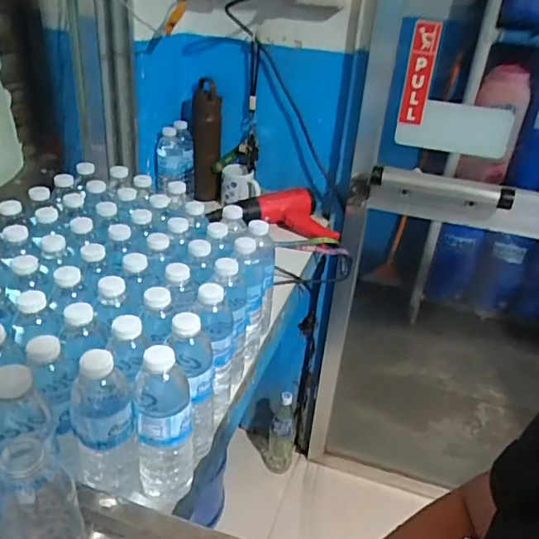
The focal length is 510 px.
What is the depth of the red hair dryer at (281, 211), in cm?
120.9
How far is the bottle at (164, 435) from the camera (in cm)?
56.1
